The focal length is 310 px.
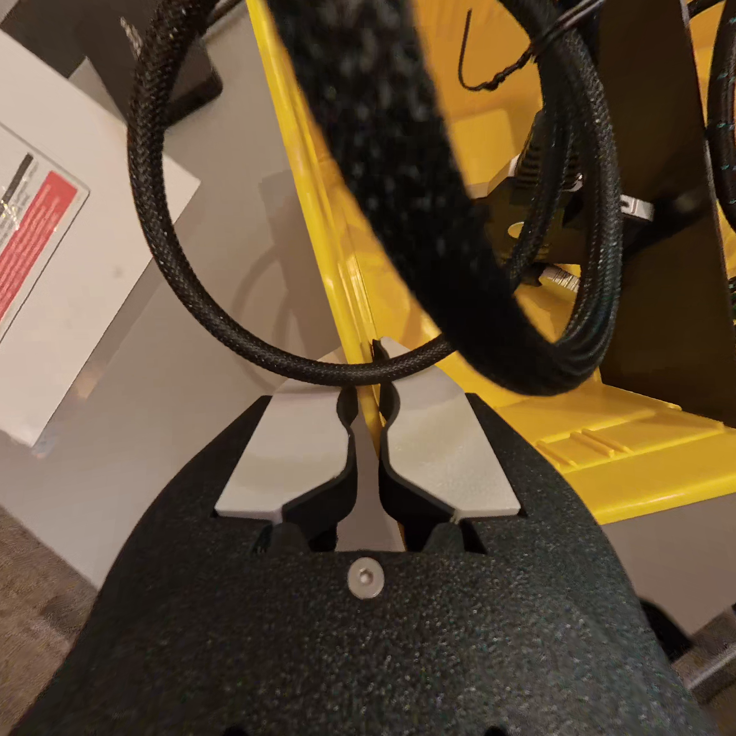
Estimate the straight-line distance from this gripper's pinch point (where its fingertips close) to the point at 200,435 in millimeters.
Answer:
145

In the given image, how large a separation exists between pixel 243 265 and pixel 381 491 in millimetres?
176

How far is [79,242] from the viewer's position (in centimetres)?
19.6

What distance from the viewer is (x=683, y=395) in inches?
5.85

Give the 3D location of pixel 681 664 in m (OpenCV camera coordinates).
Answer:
(0.253, 0.240, 0.250)

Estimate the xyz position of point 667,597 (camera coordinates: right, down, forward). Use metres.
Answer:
(0.217, 0.166, 0.224)

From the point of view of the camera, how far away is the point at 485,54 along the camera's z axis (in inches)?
5.96

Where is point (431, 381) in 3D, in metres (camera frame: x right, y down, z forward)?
(0.021, 0.004, 0.100)

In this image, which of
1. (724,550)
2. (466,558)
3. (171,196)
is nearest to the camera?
(466,558)

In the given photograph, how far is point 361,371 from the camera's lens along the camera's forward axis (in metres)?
0.090

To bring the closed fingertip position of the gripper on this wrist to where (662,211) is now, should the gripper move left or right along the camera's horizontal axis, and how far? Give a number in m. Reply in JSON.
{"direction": "right", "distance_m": 0.130}

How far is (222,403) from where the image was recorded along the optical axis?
8.26 inches

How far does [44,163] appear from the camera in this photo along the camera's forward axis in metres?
0.190

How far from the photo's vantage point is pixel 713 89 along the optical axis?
113 millimetres

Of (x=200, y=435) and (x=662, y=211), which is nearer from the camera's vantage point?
(x=662, y=211)

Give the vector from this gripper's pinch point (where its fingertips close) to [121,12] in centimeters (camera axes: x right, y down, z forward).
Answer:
(-13.5, -18.6, 2.6)

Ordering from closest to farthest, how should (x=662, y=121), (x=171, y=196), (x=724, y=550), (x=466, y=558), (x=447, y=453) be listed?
(x=466, y=558) → (x=447, y=453) → (x=662, y=121) → (x=171, y=196) → (x=724, y=550)

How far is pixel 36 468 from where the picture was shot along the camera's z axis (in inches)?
8.50

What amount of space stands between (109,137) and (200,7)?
18.9cm

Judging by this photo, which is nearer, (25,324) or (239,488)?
(239,488)

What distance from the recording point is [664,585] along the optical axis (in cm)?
22.3

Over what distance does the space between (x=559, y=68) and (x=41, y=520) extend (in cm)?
36.4

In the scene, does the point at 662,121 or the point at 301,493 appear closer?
the point at 301,493

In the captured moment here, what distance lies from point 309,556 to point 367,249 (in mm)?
172

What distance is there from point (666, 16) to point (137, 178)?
19.2 centimetres

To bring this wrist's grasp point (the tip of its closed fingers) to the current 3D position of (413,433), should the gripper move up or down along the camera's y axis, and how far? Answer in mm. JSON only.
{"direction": "down", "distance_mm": 27}

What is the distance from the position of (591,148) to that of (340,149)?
76 mm
